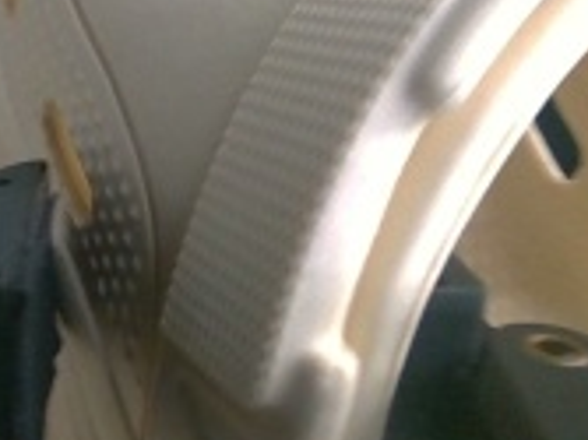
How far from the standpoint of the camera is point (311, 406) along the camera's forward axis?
7.4 centimetres

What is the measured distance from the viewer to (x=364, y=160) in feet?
0.242

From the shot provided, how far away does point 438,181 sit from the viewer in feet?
0.256

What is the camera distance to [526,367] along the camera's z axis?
81 mm

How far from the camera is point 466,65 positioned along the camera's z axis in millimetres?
75

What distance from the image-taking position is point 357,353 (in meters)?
0.077

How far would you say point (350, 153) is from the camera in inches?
2.89

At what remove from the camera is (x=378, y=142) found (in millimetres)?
74

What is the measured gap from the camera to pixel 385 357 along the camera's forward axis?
7.8cm
